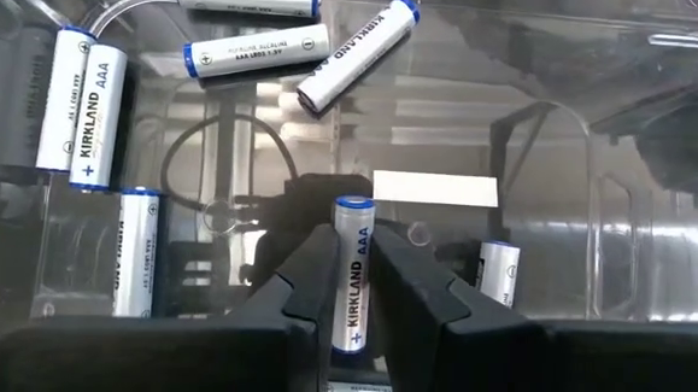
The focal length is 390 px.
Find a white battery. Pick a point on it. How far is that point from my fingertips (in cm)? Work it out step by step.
Where the fingertips would meet: at (354, 246), depth ≈ 11.0 cm
White battery: at (350, 247), depth ≈ 10.2 cm
Forward = object depth - fingertip depth = 10.2 - 11.0 = -0.8 cm
Right of the fingertips ≈ -0.2 cm
Down from the fingertips ≈ -0.1 cm
Total distance = √(forward² + right² + down²) = √((-0.8)² + (-0.2)² + (-0.1)²) = 0.8 cm
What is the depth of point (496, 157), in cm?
12.6
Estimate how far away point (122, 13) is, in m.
0.128
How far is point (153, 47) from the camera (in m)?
0.127
